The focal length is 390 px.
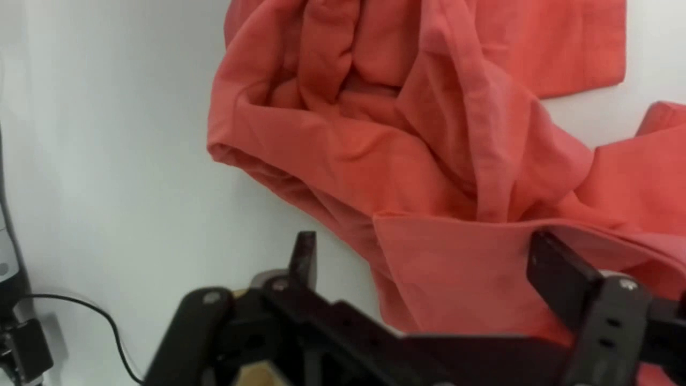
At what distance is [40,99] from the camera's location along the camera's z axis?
15.07 inches

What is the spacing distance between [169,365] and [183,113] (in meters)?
0.282

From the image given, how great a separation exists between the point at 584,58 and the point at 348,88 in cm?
13.2

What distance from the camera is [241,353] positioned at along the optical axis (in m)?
0.114

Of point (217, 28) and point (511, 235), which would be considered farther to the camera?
point (217, 28)

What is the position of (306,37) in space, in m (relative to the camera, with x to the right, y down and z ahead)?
(-0.021, -0.086, 0.217)

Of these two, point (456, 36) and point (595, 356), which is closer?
point (595, 356)

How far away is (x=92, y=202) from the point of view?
39.8 centimetres

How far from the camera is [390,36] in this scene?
0.721ft

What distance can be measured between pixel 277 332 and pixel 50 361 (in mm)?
513

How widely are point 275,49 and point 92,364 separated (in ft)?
1.539

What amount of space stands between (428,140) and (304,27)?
9.2 cm

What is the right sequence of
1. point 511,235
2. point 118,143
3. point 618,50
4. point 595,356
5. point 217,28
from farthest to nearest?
point 118,143
point 217,28
point 618,50
point 511,235
point 595,356

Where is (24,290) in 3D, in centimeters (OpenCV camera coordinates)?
(-38.5, 11.7, 47.4)

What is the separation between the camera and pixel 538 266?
150mm

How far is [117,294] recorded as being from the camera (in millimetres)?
426

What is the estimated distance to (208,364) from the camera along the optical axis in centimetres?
8.5

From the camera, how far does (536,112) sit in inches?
7.28

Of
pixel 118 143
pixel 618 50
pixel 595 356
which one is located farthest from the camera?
pixel 118 143

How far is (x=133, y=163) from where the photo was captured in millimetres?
363

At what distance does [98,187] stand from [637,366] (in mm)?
435

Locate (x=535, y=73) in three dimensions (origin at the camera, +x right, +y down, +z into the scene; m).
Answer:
(0.107, -0.068, 0.222)

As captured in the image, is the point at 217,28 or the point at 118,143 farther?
the point at 118,143
